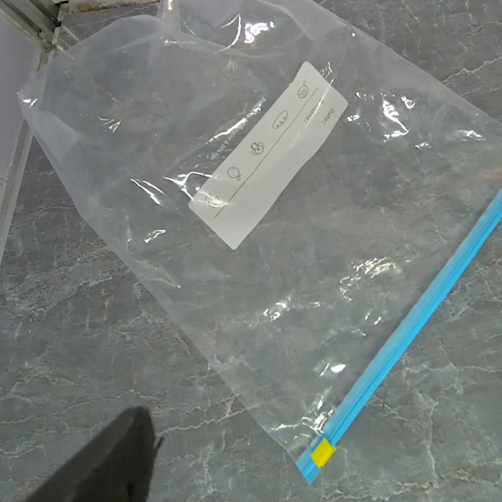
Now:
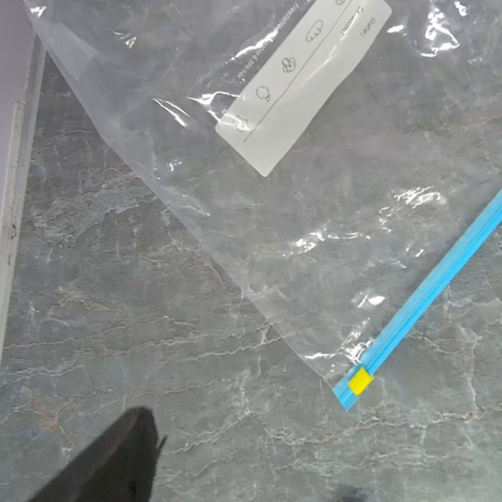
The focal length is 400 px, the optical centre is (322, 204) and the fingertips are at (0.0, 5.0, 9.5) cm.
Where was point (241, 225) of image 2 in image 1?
[210, 296]
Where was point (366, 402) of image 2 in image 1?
[329, 475]
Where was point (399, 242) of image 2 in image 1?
[358, 311]
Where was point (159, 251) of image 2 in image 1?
[129, 323]
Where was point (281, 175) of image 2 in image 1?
[249, 248]
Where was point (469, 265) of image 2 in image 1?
[424, 331]
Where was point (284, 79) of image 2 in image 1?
[253, 161]
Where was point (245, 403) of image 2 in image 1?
[207, 481]
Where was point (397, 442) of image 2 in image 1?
out of view
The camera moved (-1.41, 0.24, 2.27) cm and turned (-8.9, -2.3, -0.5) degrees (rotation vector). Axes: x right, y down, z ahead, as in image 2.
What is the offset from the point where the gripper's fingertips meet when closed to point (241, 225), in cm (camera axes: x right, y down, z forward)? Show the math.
In image 1: (210, 296)
Lens distortion: small
Without the rotation = (210, 296) rotated by (8.9, 2.3, 0.5) degrees = (229, 231)
Shift in x = 229 - 241 = -12 px
Pixels from centre = 229 - 322 = -93 px
Depth = (focal length · move right - pixels from centre · move ahead) / shift = (400 · (-1.41) - (-93) · 2.27) / (-12) = (-564 - (-211.11)) / (-12) = -352.89 / (-12) = 29.4 cm
Right of the camera = (x - centre x) · depth / focal length = (241 - 322) · 29.4 / 400 = -6.0 cm
Down from the camera = (y - centre y) · depth / focal length = (225 - 204) · 29.4 / 400 = 1.5 cm
Offset = (right, down, depth) - fingertips = (-6.0, 1.5, 29.4) - (0.0, 5.0, 9.5) = (-6.0, -3.5, 19.9) cm
Would closing now pinch that exact spot? no
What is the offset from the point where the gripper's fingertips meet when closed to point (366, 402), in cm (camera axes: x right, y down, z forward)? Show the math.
In image 1: (329, 475)
Lens distortion: small
Without the rotation = (329, 475) rotated by (8.9, 2.3, 0.5) degrees = (342, 393)
Shift in x = 342 - 366 = -24 px
Pixels from centre = 342 - 322 = 20 px
Depth = (focal length · move right - pixels from centre · move ahead) / shift = (400 · (-1.41) - 20 · 2.27) / (-24) = (-564 - 45.4) / (-24) = -609.4 / (-24) = 25.4 cm
Right of the camera ≈ 2.8 cm
Down from the camera ≈ 11.8 cm
Offset = (right, down, depth) - fingertips = (2.8, 11.8, 25.4) - (0.0, 5.0, 9.5) = (2.8, 6.8, 15.9) cm
Would closing now pinch that exact spot? no
